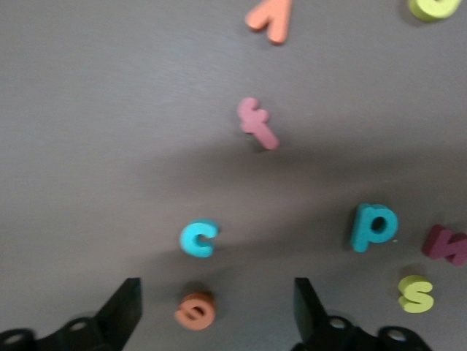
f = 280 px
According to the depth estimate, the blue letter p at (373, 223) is 185mm from the camera.
